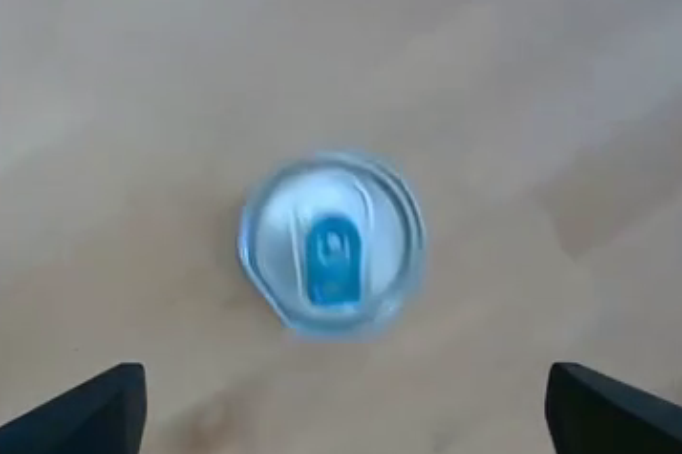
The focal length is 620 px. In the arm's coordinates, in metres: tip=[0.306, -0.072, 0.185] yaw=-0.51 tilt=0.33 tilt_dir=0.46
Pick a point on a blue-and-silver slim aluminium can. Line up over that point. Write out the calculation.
Blue-and-silver slim aluminium can: at (329, 227)
Spot straight below the gripper: (229, 290)
Gap right in the picture: about 0.049 m
Gap up in the picture: about 0.030 m
Picture right, in the arm's axes = (cos(yaw), sin(yaw)) = (cos(-0.51), sin(-0.51)) = (0.873, -0.488)
Picture up, in the arm's axes = (-sin(yaw), cos(yaw)) = (0.488, 0.873)
Move = gap right * picture right + gap up * picture up = 0.049 * (0.873, -0.488) + 0.030 * (0.488, 0.873) = (0.057, 0.002) m
New position = tip + move = (0.306, -0.072) + (0.057, 0.002) = (0.363, -0.070) m
Length of the move = sqrt(0.057^2 + 0.002^2) = 0.057 m
Already lined up (within 0.02 m)? 0.057 >= 0.02, so no
